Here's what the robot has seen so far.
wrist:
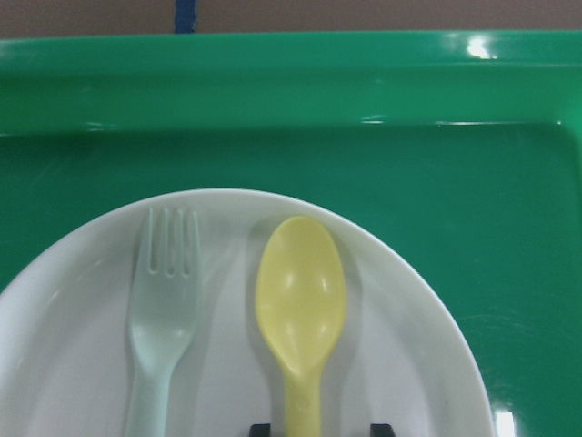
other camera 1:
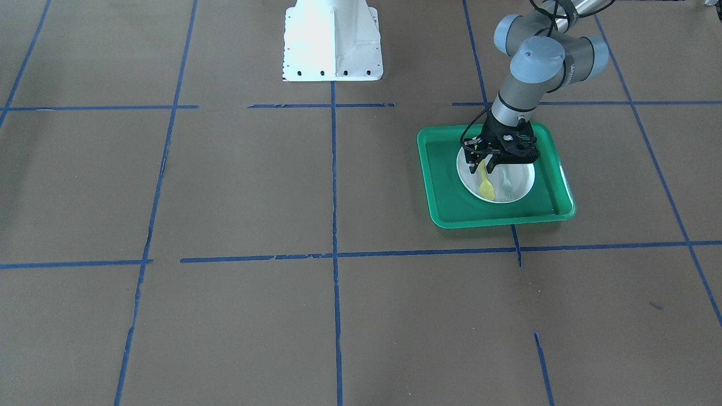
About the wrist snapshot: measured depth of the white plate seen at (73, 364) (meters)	0.158
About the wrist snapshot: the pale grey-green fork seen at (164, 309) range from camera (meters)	0.158
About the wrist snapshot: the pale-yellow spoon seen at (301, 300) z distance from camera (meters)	0.155
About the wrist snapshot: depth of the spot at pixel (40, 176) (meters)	0.170
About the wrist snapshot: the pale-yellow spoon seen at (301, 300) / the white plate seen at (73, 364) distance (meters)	0.089
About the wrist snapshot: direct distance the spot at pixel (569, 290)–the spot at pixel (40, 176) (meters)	0.219
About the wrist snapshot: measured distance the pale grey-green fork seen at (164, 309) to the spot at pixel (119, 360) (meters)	0.025
